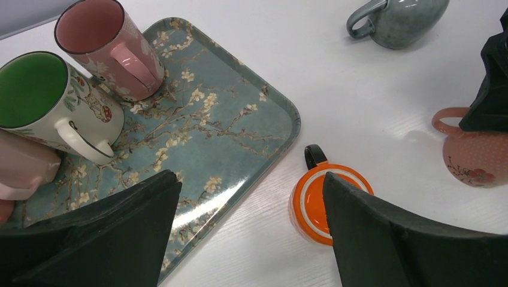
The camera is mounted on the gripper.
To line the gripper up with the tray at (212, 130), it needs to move 6.2 centimeters left.
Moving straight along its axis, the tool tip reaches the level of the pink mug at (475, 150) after 10.7 centimeters.
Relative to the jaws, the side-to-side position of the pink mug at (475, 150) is 25.9 centimeters right.
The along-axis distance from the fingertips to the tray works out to 17.2 centimeters.
